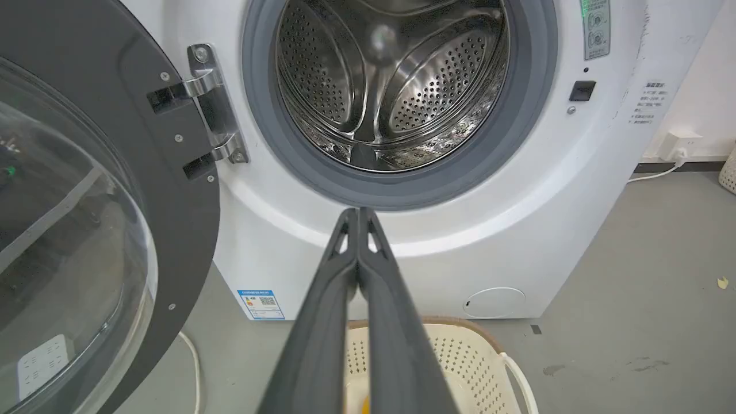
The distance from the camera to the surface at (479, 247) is 0.43 meters.
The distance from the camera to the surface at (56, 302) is 0.26 meters.
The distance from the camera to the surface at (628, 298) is 0.61 meters.
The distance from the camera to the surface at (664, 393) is 0.46 meters.
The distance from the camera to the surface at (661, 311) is 0.58 meters.
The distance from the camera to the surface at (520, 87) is 0.32 meters.
